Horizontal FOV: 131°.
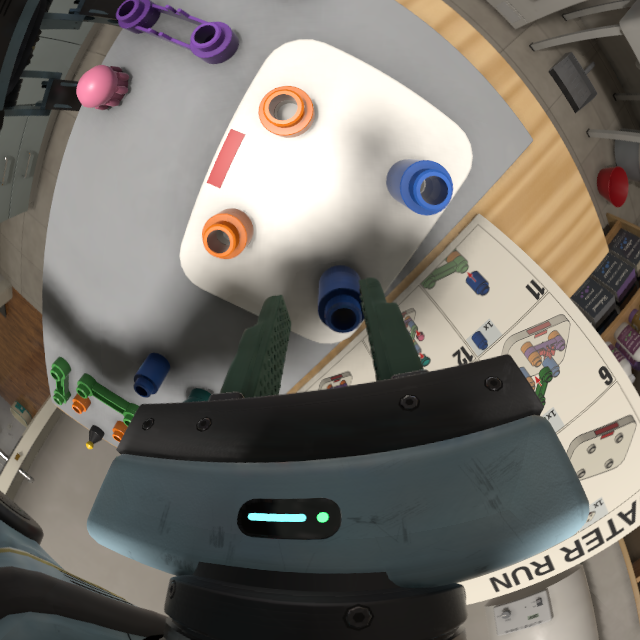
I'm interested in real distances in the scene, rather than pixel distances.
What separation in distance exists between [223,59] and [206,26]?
0.03 m

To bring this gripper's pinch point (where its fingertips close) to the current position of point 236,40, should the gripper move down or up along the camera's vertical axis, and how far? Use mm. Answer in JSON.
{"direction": "up", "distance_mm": 204}

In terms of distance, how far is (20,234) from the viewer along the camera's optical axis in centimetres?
98.3

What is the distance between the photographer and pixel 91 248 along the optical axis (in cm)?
22.9

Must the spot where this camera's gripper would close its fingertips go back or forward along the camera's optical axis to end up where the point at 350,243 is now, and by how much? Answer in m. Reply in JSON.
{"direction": "forward", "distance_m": 0.052}

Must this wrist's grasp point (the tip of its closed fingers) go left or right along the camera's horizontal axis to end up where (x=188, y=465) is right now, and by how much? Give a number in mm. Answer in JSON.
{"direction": "left", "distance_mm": 32}

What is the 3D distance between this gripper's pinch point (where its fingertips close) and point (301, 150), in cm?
10.8

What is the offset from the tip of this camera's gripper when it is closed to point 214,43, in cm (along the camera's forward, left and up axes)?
(-3.5, 7.6, 18.5)

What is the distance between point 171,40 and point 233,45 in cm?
5.5

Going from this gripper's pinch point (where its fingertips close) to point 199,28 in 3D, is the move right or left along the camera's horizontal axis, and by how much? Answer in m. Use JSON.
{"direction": "left", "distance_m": 0.088}

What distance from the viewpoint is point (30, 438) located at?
0.42 m

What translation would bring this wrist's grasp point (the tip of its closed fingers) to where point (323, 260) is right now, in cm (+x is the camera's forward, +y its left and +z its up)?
(6.0, -0.1, 3.6)

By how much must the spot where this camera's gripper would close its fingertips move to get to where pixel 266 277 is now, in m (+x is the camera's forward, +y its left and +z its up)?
(0.068, 0.045, 0.025)

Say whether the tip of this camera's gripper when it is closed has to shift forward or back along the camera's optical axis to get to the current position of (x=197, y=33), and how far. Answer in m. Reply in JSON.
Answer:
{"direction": "back", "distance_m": 0.041}

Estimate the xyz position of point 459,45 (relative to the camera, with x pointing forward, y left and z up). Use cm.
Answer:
(13.3, -11.8, 23.2)

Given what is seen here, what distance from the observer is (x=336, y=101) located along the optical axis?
14.8 centimetres

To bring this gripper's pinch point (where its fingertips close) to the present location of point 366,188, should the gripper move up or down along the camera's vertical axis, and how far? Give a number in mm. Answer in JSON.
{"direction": "up", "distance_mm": 83}

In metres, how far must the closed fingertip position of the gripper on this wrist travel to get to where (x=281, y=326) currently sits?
0.03

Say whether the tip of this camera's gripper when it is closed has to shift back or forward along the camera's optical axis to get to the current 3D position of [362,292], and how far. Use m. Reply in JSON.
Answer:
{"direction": "back", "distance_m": 0.021}

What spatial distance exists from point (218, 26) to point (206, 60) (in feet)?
0.11
